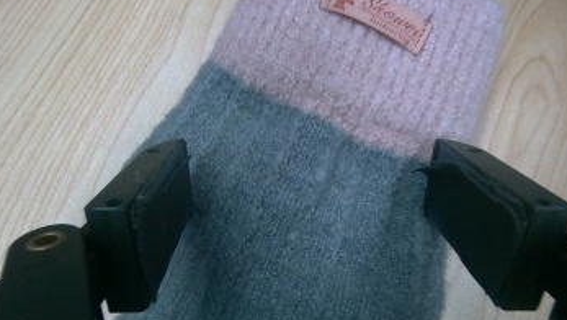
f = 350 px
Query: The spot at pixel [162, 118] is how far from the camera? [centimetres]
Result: 13.6
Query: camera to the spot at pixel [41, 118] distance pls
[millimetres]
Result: 137
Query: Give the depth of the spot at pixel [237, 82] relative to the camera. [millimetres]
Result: 124
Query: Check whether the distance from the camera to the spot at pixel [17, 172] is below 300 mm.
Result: yes
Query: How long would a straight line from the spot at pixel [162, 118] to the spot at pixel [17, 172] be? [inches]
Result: 2.2
